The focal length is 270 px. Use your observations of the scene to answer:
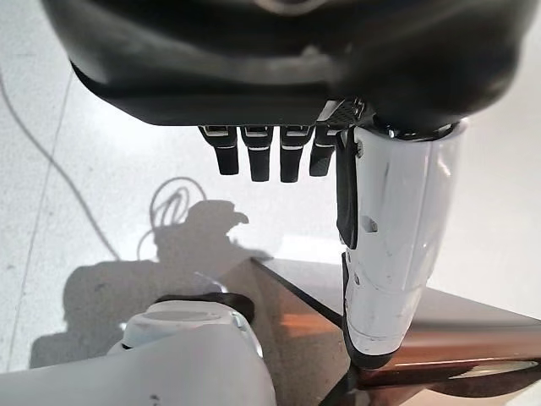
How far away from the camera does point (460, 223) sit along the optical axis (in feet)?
2.533

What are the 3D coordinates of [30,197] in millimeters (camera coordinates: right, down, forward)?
(-418, -4, 463)

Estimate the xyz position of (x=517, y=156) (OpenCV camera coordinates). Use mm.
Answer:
(789, -141, 899)

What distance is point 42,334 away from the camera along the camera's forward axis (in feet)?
1.423

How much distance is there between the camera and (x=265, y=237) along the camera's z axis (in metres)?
0.584

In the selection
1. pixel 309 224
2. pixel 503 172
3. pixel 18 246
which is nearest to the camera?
pixel 18 246

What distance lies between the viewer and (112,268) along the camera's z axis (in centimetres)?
48.2

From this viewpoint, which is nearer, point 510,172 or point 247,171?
point 247,171

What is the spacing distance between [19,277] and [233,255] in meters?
0.346

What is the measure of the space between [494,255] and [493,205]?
151mm

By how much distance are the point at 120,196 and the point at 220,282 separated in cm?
24.5

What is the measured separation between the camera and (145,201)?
0.520m

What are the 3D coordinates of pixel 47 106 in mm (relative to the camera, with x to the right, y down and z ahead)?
(-417, -170, 495)

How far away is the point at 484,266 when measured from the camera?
30.50 inches

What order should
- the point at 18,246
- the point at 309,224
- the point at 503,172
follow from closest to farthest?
the point at 18,246
the point at 309,224
the point at 503,172

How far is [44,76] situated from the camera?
502mm

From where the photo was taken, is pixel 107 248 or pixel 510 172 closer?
pixel 107 248

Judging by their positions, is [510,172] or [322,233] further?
[510,172]

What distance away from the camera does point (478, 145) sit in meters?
0.846

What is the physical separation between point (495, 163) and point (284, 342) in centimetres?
83.9

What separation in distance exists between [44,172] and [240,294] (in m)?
0.412

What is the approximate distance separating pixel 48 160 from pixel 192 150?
244mm

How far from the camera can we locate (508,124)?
2.994ft
